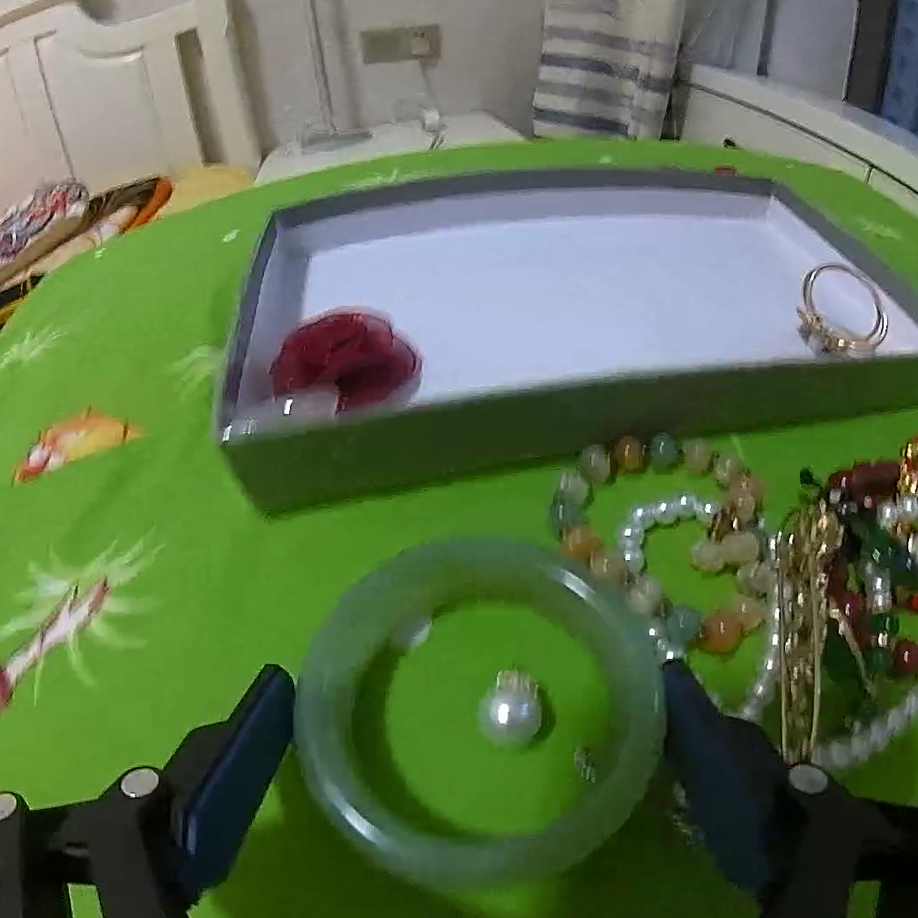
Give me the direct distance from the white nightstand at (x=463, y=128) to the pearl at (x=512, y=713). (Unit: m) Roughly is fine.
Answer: about 1.16 m
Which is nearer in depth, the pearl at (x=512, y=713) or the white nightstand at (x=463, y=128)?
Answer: the pearl
